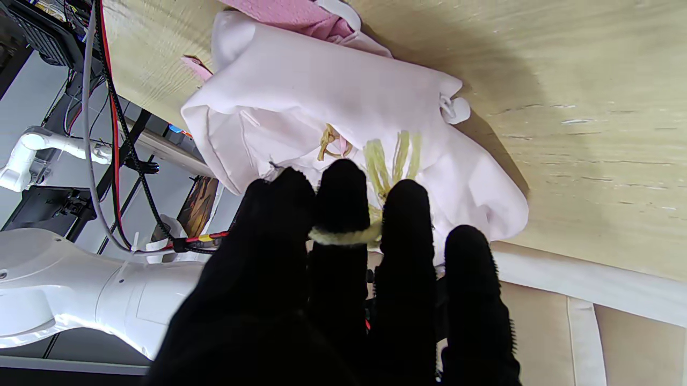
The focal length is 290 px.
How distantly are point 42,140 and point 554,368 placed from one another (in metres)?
2.081

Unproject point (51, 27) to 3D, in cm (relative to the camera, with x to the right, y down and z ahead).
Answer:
(-81.2, -49.6, 82.9)

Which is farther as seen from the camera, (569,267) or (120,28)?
(569,267)

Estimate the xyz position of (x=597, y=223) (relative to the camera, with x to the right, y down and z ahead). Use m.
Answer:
(0.306, 0.029, 0.334)

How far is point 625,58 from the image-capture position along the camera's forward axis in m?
0.151

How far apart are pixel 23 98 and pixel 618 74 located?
111.22 inches

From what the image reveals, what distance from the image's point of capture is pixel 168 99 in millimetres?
581

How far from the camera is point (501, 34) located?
170 mm

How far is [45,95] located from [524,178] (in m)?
2.716

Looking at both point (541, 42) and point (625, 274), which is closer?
point (541, 42)

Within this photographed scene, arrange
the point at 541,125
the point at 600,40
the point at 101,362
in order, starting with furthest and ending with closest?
1. the point at 101,362
2. the point at 541,125
3. the point at 600,40

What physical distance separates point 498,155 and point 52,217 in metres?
1.530

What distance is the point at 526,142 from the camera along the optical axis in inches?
10.01

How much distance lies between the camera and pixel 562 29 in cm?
15.2

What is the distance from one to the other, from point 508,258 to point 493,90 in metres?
0.432

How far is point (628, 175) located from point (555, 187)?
6.8 cm

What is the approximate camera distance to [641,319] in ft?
1.278

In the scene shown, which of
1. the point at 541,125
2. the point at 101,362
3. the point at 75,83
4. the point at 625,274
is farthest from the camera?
the point at 101,362

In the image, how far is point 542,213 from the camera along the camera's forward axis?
1.232 ft

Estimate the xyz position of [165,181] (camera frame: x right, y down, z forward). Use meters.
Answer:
(-1.903, -0.193, 3.339)

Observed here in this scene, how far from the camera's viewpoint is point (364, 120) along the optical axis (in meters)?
0.203

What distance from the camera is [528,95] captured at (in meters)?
0.204

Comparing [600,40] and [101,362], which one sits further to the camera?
[101,362]
